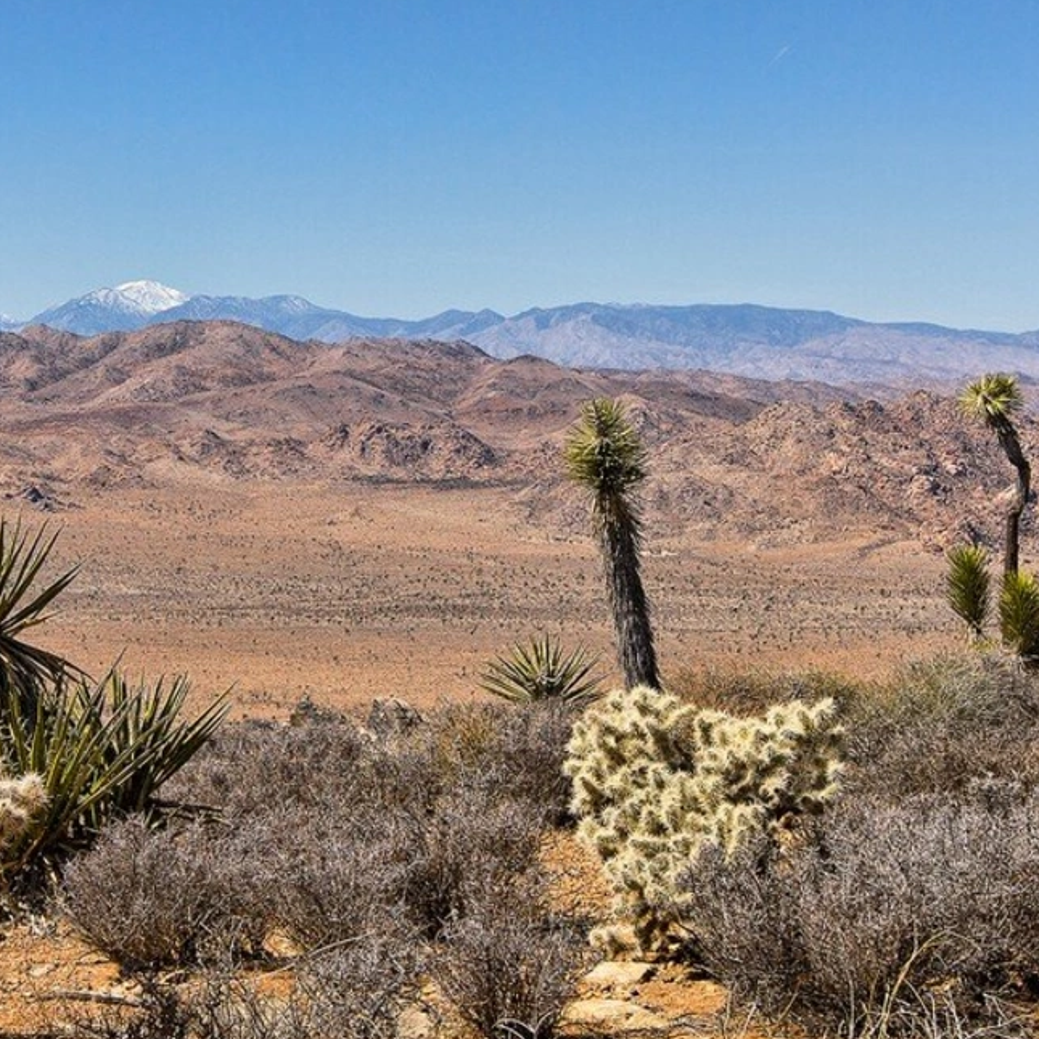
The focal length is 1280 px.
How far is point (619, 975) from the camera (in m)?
5.73
